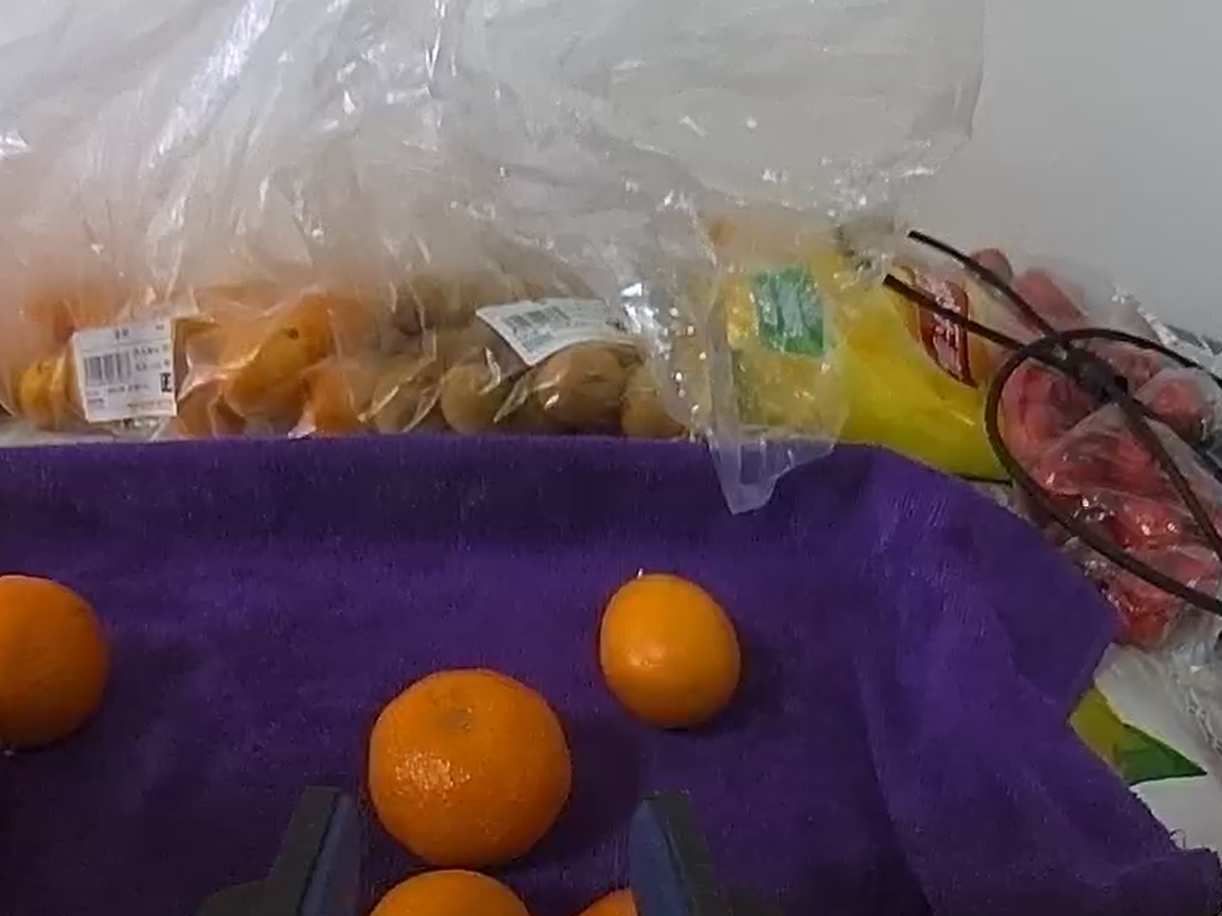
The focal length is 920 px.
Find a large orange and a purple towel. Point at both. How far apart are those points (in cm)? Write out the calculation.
Large orange: pixel (472, 775), depth ≈ 17.3 cm
Purple towel: pixel (893, 775), depth ≈ 18.4 cm
Difference in the image plane ≈ 9.2 cm
Depth difference = 18.4 - 17.3 = 1.1 cm
Total distance = sqrt(difference in the image plane^2 + depth difference^2) = sqrt(9.2^2 + 1.1^2) = 9.3 cm
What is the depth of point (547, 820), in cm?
17.6
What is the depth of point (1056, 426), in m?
0.253
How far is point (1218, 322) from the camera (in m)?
0.361
